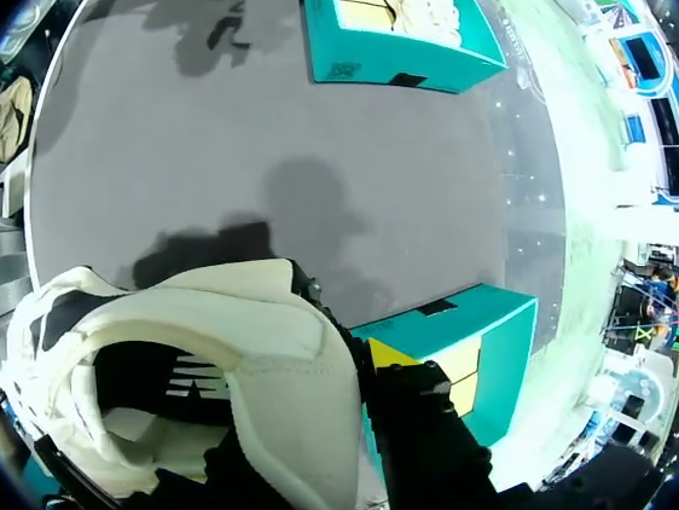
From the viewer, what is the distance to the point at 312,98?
1.107 feet

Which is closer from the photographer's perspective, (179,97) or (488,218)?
(179,97)

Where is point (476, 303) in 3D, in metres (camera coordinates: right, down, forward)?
(0.224, 0.082, 0.373)

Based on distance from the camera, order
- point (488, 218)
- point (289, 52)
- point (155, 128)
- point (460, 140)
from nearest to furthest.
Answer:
point (155, 128) < point (289, 52) < point (460, 140) < point (488, 218)

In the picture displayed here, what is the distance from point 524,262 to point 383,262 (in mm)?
389

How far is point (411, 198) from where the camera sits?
15.66 inches

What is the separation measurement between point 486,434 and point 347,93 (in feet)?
2.492

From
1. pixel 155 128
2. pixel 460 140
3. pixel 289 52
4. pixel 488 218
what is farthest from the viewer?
pixel 488 218

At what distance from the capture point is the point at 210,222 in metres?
0.323

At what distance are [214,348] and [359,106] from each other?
39.7 centimetres

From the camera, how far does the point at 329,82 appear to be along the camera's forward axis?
340mm

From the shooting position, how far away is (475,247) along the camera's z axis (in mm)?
446

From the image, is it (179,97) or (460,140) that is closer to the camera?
(179,97)

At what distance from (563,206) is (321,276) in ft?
2.447

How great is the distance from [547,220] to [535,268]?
141 mm

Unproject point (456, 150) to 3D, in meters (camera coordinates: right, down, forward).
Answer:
(0.215, -0.193, 0.412)

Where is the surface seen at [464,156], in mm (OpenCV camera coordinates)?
(236, -186, 418)

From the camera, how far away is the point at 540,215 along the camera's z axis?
1.652 feet

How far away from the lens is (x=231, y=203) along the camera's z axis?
1.077 feet

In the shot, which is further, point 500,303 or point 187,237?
point 500,303

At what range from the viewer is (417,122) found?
0.386 meters

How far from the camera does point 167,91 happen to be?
273 mm
